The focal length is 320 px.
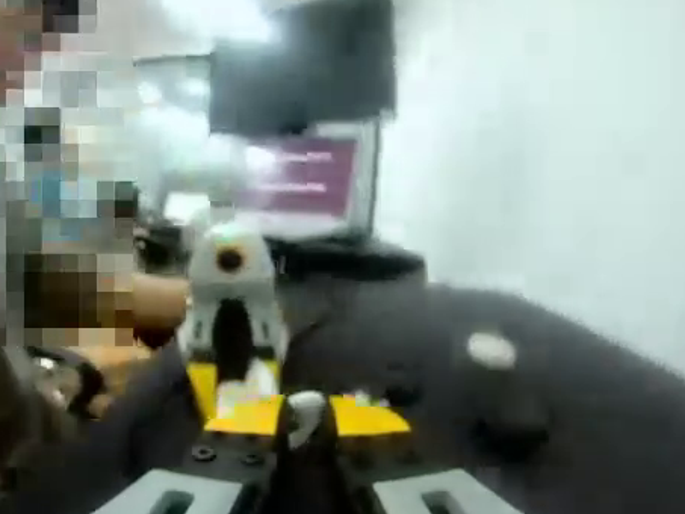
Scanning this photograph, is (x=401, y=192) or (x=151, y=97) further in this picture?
(x=151, y=97)

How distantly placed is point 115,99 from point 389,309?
9.875 feet

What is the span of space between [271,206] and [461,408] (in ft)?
2.473

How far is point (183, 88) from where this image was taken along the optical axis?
2194 millimetres

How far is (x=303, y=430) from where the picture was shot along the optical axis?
11.5 centimetres

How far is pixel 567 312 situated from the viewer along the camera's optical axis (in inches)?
22.56

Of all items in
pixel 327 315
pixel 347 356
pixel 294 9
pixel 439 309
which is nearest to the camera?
pixel 347 356

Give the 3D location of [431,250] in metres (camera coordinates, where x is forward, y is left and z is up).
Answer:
(1.391, -0.398, 0.029)

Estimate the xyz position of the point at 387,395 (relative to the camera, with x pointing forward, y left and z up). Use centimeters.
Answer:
(25.9, -4.1, -12.0)

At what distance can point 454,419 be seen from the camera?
0.732ft

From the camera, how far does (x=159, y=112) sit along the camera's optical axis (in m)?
2.203

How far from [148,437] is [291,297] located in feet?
1.332

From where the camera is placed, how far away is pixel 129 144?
2.191 m

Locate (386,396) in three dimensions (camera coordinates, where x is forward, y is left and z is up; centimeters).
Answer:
(25.7, -4.0, -12.0)

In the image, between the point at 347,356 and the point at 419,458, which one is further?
the point at 347,356

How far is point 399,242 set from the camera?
5.962 ft

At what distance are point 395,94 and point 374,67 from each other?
82mm

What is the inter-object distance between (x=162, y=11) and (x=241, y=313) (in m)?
3.031

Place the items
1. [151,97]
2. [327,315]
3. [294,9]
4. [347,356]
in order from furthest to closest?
[151,97], [294,9], [327,315], [347,356]

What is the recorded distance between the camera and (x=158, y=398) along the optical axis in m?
0.197

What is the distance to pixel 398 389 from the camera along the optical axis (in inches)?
10.66

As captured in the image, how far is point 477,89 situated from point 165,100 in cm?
245.1

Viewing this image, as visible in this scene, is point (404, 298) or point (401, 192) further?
point (401, 192)
